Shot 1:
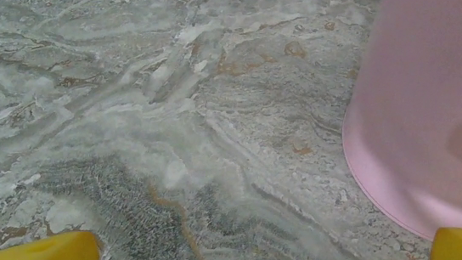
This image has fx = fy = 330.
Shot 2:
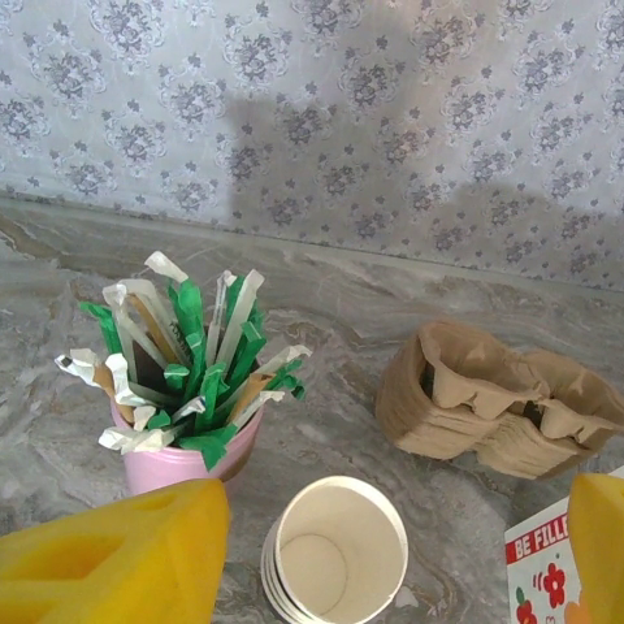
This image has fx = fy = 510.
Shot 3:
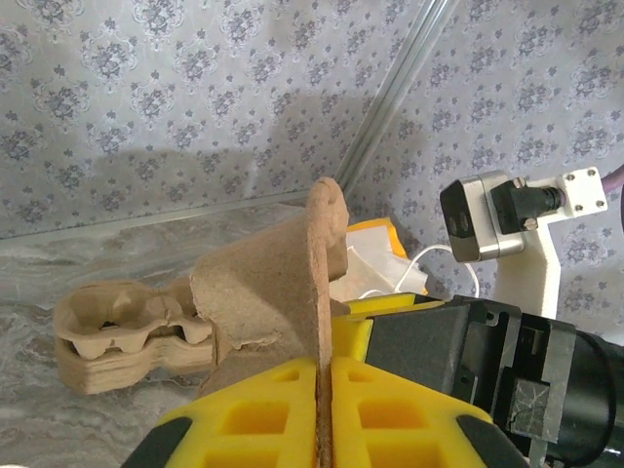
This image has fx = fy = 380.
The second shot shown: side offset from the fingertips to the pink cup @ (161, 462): Left 15.7 cm
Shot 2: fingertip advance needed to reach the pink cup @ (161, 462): 19.5 cm
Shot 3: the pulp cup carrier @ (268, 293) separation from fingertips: 2.9 cm
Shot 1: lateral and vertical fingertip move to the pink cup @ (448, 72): Right 5.0 cm / up 4.6 cm
